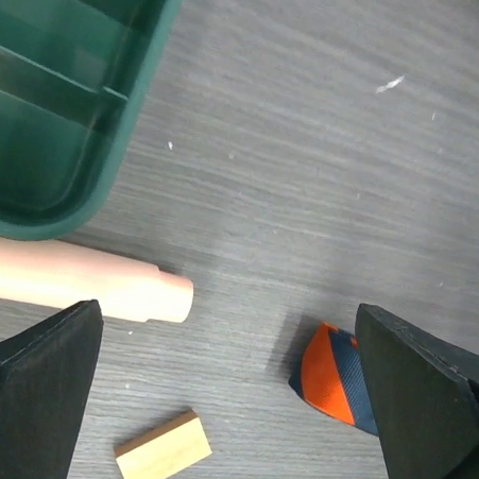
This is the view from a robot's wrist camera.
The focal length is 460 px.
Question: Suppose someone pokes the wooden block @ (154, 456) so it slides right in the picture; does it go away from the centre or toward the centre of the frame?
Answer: Toward the centre

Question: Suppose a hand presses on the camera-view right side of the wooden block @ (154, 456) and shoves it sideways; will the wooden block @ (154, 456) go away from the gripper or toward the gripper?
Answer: Away from the gripper

